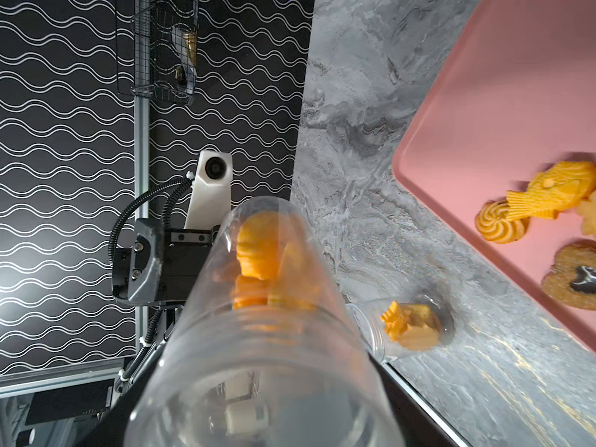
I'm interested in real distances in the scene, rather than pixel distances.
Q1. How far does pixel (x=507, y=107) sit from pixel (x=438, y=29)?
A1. ~0.145 m

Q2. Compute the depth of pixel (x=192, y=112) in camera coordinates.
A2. ~0.599 m

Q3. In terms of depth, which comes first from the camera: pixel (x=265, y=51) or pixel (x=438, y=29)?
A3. pixel (x=438, y=29)

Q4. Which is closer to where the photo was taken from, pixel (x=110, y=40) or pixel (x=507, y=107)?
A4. pixel (x=507, y=107)

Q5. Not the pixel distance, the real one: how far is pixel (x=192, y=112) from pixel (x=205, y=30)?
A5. ~0.183 m

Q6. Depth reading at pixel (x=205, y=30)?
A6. ~0.575 m

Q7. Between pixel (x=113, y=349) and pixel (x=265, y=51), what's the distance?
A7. ~0.851 m

